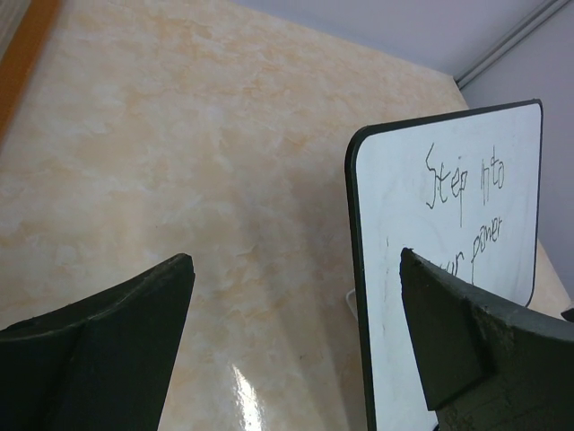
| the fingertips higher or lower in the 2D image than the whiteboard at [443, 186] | lower |
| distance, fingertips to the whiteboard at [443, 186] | 19.8cm |
